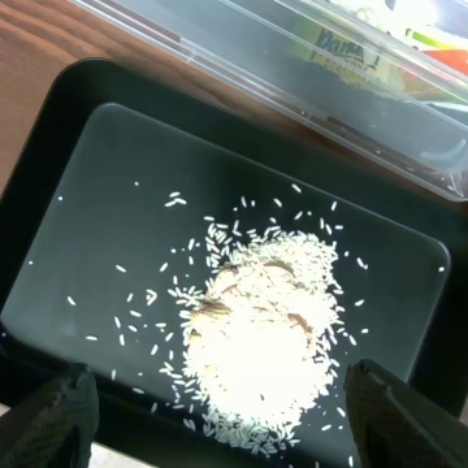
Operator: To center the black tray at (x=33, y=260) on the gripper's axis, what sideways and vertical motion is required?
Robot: 11.1 centimetres to the left; 5.4 centimetres down
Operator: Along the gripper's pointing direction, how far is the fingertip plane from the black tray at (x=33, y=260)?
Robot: 15.1 centimetres
